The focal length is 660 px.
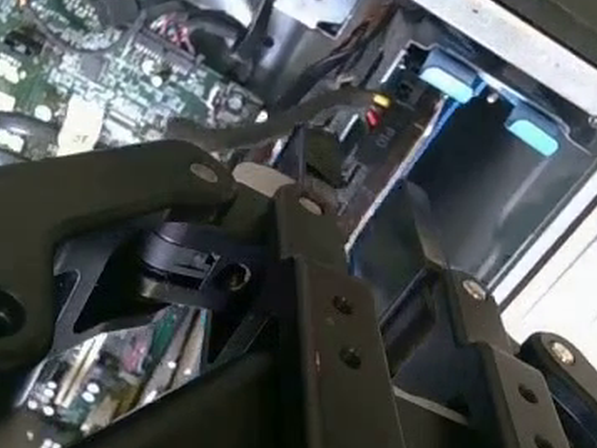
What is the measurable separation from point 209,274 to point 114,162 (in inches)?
0.90

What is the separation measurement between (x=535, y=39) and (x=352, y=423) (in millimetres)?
136

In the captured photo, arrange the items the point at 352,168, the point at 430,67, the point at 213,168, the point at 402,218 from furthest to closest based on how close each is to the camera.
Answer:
the point at 352,168 > the point at 430,67 > the point at 402,218 > the point at 213,168

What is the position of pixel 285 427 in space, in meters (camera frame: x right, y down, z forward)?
(-0.001, 0.023, 0.075)

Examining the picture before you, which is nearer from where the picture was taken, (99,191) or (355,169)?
(99,191)

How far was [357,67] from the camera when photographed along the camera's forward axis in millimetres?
241

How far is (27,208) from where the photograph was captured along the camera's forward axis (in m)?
0.08

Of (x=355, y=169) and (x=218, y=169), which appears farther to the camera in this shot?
(x=355, y=169)

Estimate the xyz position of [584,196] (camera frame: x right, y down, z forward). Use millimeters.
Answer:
(87, -8, 197)

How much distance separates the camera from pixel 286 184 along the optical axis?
125mm

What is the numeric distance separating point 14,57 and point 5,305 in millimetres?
310

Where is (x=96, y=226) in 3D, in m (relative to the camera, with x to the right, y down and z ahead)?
(-0.027, 0.000, 0.088)

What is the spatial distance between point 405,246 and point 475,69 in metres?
0.08

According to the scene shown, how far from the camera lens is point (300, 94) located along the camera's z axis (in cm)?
26.1

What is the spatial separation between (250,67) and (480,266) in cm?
16.3

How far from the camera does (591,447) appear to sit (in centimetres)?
10.1

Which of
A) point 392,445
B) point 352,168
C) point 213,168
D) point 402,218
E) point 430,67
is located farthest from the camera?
point 352,168

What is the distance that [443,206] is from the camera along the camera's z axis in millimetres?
294

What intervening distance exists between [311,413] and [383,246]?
0.07 metres

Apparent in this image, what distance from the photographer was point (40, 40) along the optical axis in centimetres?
33.7

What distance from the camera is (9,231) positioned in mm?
78

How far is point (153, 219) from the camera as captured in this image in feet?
0.32
